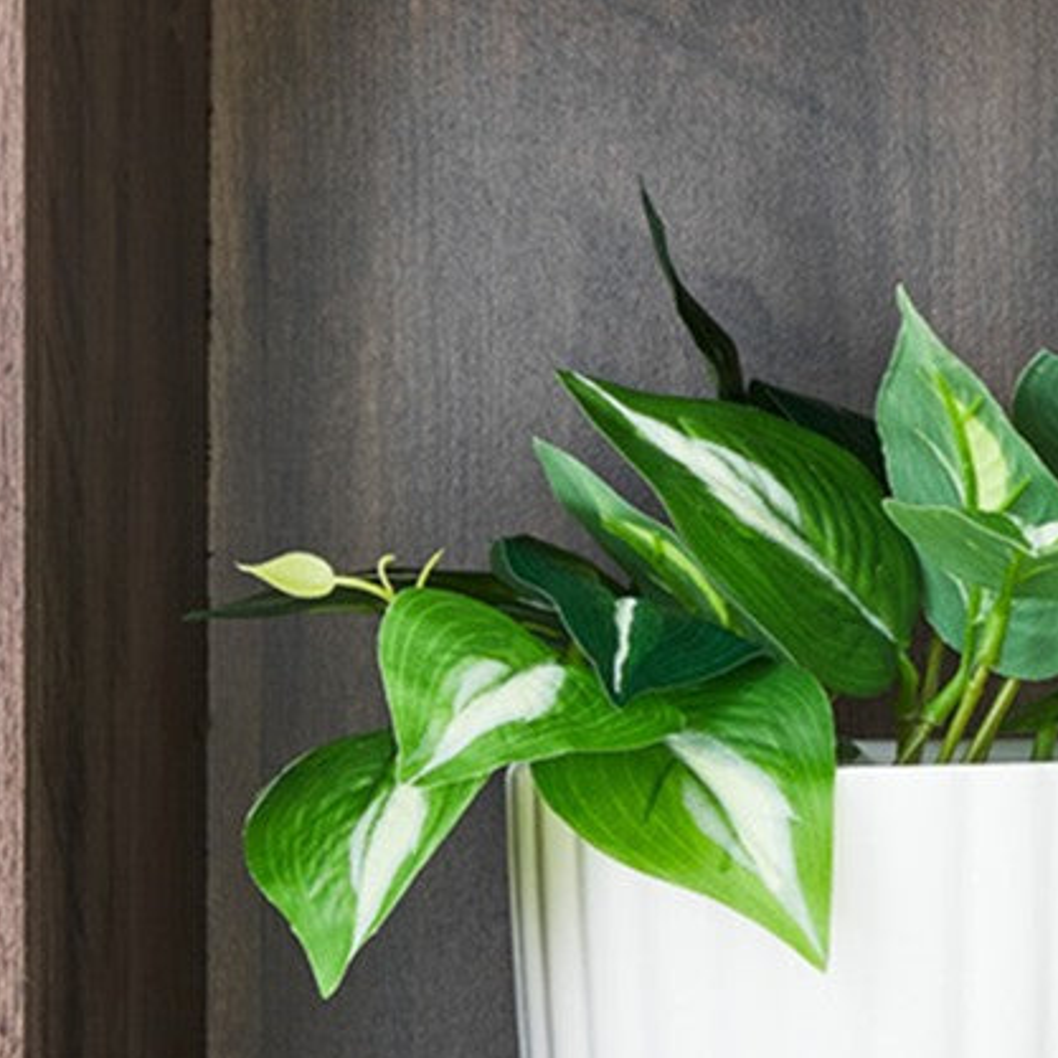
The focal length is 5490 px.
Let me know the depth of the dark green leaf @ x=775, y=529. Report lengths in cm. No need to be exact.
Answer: 103 cm.
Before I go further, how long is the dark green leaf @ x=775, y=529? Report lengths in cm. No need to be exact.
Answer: 8 cm.
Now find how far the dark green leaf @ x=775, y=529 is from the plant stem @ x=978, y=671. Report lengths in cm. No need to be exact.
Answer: 5 cm.
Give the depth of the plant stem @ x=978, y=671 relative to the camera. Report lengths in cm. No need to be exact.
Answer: 103 cm.
